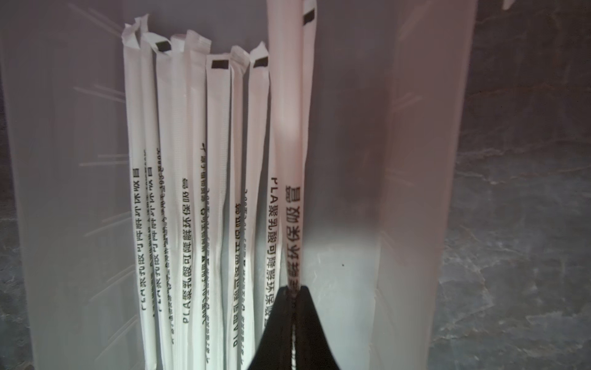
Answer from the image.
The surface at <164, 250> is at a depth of 138 millimeters.
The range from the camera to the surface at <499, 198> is 126 millimeters.
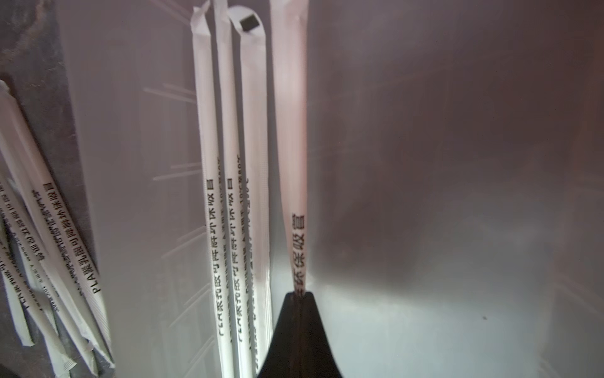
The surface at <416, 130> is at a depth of 90 millimeters.
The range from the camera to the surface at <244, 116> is 106 millimeters.
